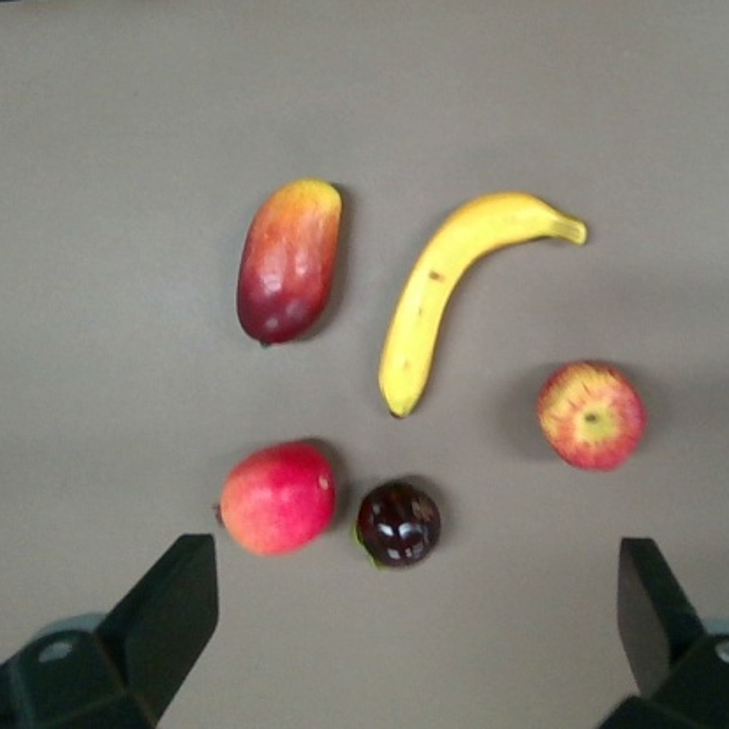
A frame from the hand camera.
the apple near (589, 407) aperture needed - 7 centimetres
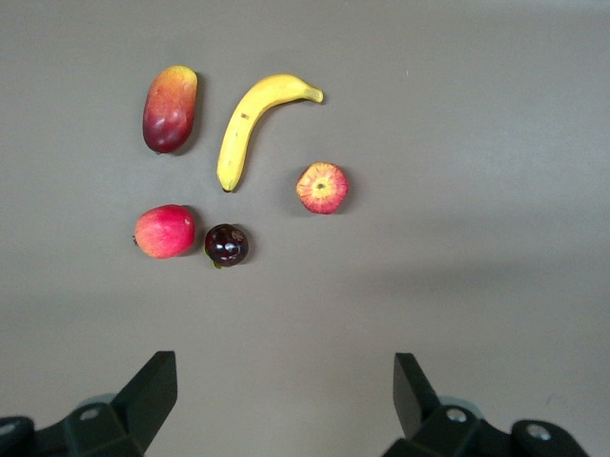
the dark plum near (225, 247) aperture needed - 6 centimetres
